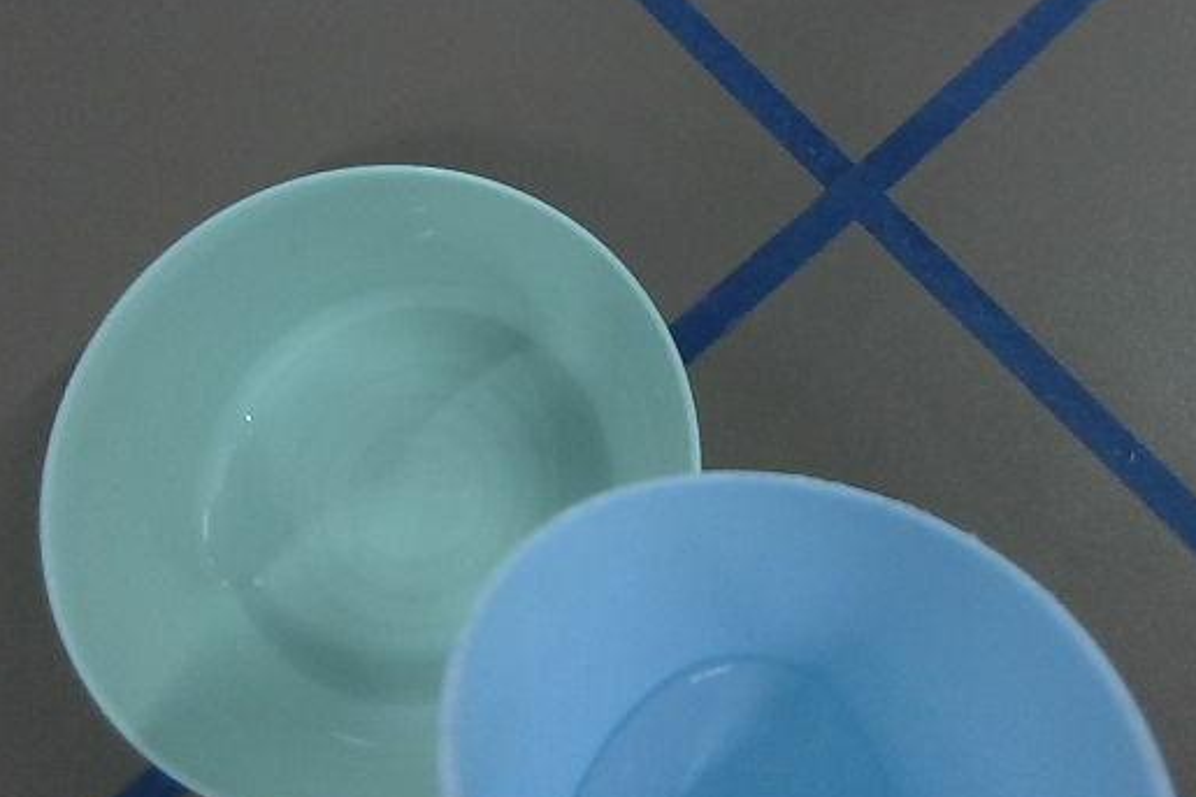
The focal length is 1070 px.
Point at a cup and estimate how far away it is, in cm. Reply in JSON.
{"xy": [716, 651], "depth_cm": 16.5}
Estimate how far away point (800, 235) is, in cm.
26.1
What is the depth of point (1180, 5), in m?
0.282
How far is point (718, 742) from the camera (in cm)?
16.5
